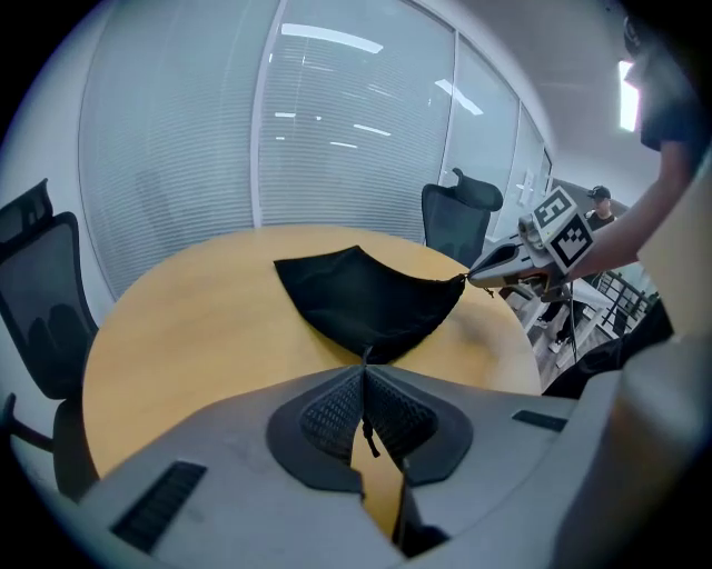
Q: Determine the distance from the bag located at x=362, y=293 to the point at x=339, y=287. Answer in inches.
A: 1.8 inches
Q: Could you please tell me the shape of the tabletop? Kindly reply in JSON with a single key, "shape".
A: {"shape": "round"}
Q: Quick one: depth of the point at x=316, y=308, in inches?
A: 10.0 inches
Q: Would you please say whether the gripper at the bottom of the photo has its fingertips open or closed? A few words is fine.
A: Closed at the fingertips.
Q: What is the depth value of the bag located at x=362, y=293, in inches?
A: 11.8 inches
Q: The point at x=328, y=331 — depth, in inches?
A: 8.5 inches
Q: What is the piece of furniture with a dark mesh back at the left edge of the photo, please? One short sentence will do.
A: It is an office chair with a headrest.
